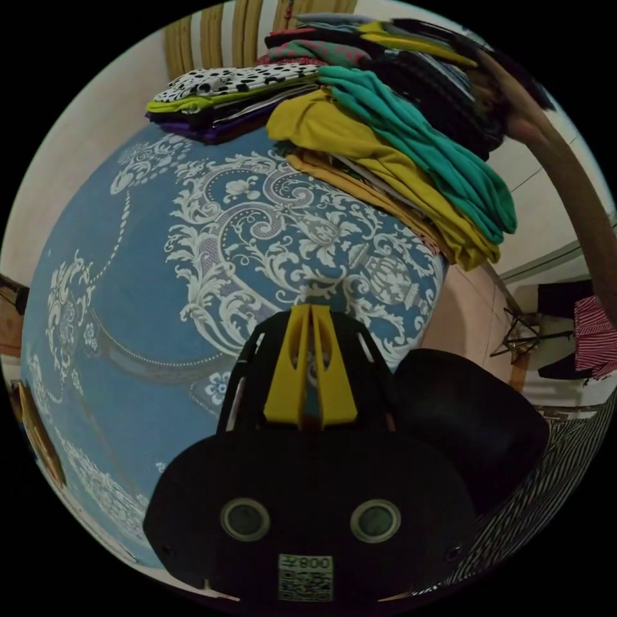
Need depth of the point at column 339, row 270 from the camera.
[A] 150 millimetres
[B] 225 millimetres
[C] 337 millimetres
C
i need the depth for the point at column 240, row 297
[A] 143 millimetres
[B] 311 millimetres
B
Depth to the point at column 256, row 213, please.
[A] 721 millimetres
[B] 340 millimetres
B
I'd like to know the distance between the point at column 256, row 213 and the point at column 338, row 230.
[A] 262 millimetres
[B] 121 millimetres
[C] 178 millimetres
C
Please tell me the depth of the point at column 338, row 230 as seen from the camera.
[A] 352 millimetres
[B] 1575 millimetres
[C] 744 millimetres
[D] 166 millimetres
A
